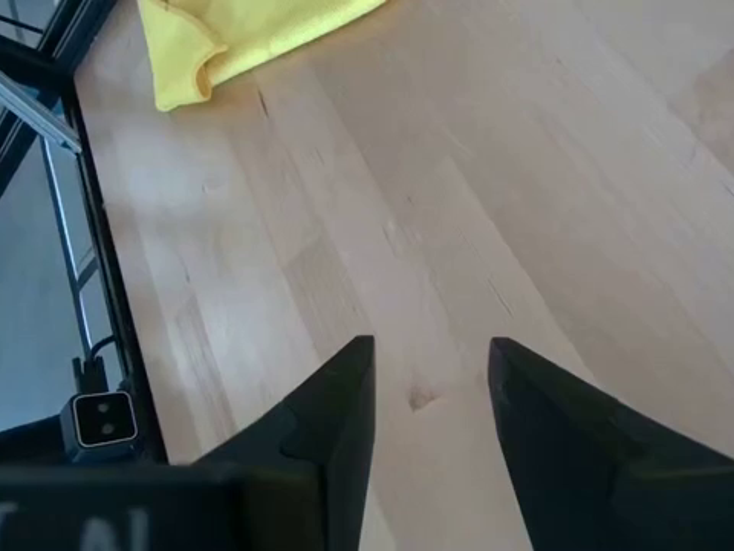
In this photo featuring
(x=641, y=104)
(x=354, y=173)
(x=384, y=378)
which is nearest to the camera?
(x=641, y=104)

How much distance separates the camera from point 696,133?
0.201 metres

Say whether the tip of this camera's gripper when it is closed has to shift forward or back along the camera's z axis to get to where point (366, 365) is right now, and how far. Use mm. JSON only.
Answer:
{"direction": "back", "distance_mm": 19}

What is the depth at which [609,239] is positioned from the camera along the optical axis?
21.9cm

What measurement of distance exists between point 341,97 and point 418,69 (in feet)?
0.199

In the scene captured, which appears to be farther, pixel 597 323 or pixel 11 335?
pixel 11 335

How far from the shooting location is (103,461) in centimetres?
40.2

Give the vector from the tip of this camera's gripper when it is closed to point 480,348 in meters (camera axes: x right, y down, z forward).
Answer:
(0.042, 0.019, 0.144)

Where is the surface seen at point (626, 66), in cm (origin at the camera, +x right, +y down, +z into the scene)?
(12.0, -9.7, 22.2)

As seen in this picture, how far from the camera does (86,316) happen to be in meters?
0.519

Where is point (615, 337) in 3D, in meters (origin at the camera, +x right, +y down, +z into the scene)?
(0.110, 0.027, 0.213)

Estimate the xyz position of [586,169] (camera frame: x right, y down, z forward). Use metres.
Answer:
(0.104, -0.050, 0.229)

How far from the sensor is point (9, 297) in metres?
2.600

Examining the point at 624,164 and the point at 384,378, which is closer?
the point at 624,164

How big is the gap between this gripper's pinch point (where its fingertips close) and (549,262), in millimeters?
147

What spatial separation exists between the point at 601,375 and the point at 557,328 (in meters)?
0.029

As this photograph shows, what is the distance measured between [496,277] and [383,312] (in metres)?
0.073

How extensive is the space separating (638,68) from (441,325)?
156 mm

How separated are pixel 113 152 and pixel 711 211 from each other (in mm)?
537

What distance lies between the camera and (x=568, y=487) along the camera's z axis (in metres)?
0.069

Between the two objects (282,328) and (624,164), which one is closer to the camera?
(624,164)

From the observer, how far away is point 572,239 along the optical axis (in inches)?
9.03

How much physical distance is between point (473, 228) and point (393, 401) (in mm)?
107

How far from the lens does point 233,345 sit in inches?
14.78

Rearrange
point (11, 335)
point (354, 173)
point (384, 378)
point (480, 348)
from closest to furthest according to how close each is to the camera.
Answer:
point (480, 348)
point (384, 378)
point (354, 173)
point (11, 335)

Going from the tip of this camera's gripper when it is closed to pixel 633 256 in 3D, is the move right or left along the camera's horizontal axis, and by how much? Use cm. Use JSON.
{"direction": "right", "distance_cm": 10.1}

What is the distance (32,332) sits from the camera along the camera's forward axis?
237.1 cm
